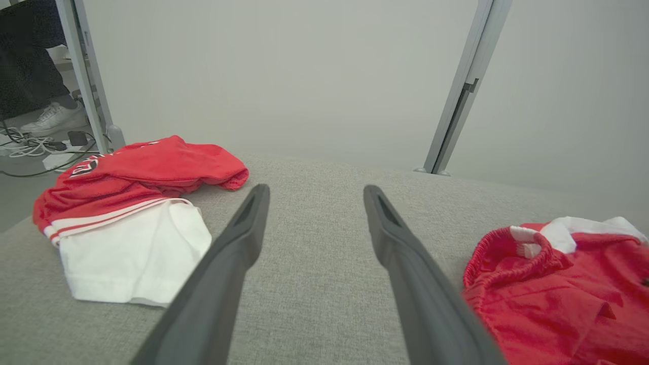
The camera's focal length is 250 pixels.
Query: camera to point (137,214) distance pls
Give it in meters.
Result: Measured from the camera, point (137,214) is 0.231m away.
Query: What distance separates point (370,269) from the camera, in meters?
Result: The range from the camera to point (370,269) is 0.227m.
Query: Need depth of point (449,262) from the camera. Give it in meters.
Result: The picture puts point (449,262) at a depth of 0.243m.
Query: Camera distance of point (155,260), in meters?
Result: Along the camera's viewing axis, point (155,260) is 0.195m out.
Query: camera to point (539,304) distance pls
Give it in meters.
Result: The range from the camera to point (539,304) is 0.167m.
